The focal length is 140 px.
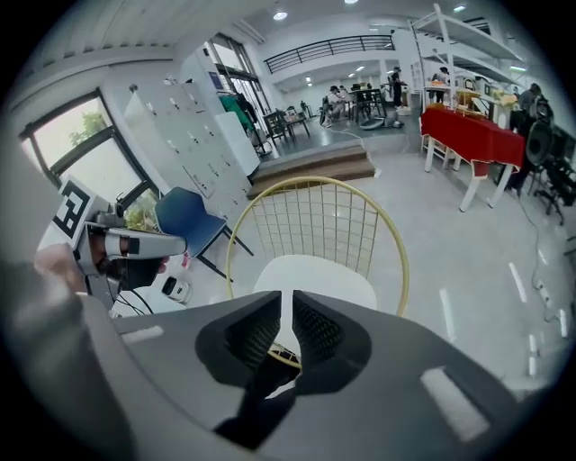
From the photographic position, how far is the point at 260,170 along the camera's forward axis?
2149mm

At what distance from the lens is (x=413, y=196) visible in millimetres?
994

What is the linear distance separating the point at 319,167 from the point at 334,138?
77.1 cm

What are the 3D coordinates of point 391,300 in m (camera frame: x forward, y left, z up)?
(0.602, -0.581, -0.411)

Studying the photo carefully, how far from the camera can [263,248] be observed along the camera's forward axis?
1.21 meters

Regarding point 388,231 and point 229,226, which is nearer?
point 388,231

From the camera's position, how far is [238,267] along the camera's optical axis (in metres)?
1.15

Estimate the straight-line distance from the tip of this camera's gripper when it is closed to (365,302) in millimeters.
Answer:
317

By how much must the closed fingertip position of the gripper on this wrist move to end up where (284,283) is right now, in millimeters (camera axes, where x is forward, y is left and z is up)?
(334, 5, -136)

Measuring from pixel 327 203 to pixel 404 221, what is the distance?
731mm

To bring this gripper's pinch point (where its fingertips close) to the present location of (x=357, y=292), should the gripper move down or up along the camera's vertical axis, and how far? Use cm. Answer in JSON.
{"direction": "down", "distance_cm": 12.4}

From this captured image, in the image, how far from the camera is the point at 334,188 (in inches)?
58.06

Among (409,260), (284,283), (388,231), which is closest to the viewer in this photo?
(284,283)

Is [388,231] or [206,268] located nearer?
[388,231]

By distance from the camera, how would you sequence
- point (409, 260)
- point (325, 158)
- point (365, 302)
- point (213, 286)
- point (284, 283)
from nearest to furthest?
point (365, 302), point (284, 283), point (409, 260), point (213, 286), point (325, 158)

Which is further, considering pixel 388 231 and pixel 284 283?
pixel 388 231

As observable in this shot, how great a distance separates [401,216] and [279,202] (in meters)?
1.29

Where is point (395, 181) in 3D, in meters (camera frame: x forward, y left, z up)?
(1.209, -1.157, 0.496)

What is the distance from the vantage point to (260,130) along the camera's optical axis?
8.856ft

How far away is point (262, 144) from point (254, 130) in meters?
0.33

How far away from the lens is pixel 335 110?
9.629 feet

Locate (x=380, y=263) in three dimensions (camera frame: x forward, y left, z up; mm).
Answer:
(769, -593, -234)

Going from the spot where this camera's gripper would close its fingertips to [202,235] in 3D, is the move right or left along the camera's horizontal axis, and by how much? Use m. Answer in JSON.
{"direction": "left", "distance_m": 0.651}

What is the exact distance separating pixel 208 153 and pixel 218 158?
0.15 m

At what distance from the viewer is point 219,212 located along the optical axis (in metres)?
1.42

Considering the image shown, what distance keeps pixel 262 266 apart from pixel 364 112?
13.371 ft

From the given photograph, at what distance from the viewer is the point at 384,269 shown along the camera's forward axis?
731 millimetres
